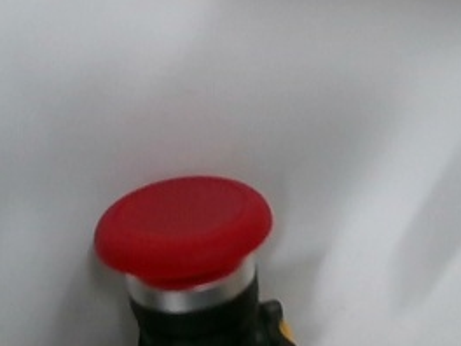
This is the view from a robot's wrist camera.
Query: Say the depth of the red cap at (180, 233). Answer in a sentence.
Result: The estimated depth of the red cap at (180, 233) from the camera is 149 mm.
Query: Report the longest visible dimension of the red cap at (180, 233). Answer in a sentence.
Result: The object referred to as the red cap at (180, 233) is roughly 39 mm long.
